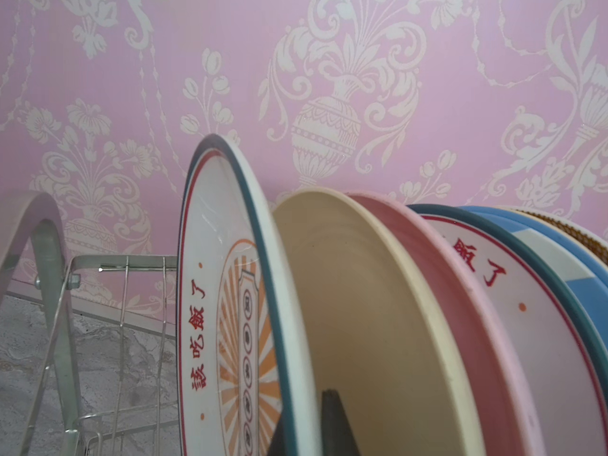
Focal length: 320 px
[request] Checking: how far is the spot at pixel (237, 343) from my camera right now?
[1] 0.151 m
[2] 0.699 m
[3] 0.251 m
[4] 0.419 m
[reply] [1] 0.151 m
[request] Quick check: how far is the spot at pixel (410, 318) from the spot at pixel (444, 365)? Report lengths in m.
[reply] 0.013 m.
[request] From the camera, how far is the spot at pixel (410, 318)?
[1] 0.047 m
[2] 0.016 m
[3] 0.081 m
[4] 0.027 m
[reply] [3] 0.081 m
